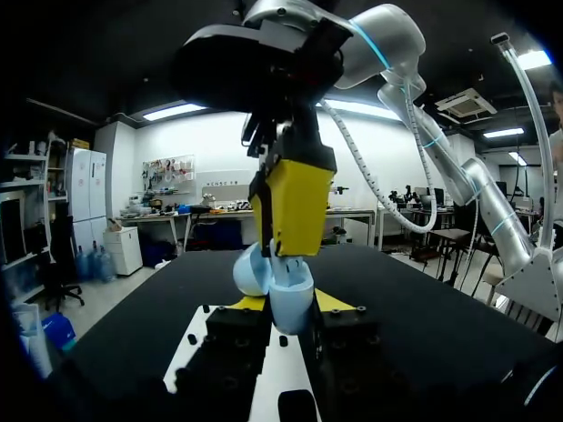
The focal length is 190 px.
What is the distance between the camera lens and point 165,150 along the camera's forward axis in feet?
9.537

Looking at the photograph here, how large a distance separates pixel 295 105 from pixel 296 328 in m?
0.119

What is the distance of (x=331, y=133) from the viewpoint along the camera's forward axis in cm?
304.4

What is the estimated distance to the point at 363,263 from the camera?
0.496 meters

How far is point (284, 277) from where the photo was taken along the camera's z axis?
9.3 centimetres

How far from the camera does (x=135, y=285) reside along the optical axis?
5.521 ft

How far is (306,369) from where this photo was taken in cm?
15.7

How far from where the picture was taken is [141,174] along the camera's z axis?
2890mm

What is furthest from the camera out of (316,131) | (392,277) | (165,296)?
(392,277)

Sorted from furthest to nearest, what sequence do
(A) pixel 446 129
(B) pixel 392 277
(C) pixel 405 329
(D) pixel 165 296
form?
(A) pixel 446 129 > (B) pixel 392 277 > (D) pixel 165 296 > (C) pixel 405 329

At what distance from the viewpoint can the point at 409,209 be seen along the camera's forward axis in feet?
8.089

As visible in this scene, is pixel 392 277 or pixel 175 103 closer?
pixel 392 277

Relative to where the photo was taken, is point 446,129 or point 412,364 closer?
point 412,364

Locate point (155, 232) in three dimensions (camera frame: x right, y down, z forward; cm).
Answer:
(-215.3, 33.5, 273.4)

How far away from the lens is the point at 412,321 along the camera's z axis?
20.8cm

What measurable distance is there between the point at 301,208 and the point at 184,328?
0.923ft

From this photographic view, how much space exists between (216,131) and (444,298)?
3.438m

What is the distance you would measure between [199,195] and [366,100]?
10.480ft

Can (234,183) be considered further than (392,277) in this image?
Yes

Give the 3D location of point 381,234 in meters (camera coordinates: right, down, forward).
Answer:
(1.596, 0.363, 2.762)

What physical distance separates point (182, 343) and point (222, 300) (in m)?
0.140

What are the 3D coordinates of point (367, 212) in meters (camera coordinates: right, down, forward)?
(1.135, 0.011, 2.352)

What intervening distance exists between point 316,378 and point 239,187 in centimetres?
297.0
